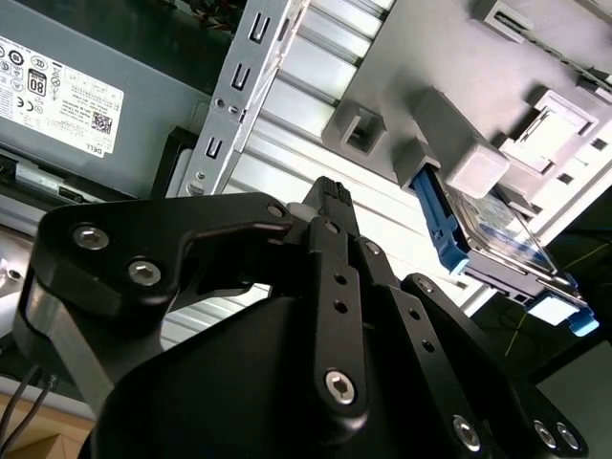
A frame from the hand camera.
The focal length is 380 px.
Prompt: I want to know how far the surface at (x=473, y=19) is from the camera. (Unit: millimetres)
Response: 294mm from the camera.

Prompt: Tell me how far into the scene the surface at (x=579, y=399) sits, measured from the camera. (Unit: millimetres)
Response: About 1605mm from the camera.

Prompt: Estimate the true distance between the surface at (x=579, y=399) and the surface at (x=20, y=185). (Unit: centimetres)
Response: My estimate is 207.8cm.

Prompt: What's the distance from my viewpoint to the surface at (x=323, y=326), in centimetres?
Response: Looks like 7.6cm.

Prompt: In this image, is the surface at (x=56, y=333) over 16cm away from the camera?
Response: no

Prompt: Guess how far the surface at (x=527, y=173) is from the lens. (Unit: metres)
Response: About 0.357m.

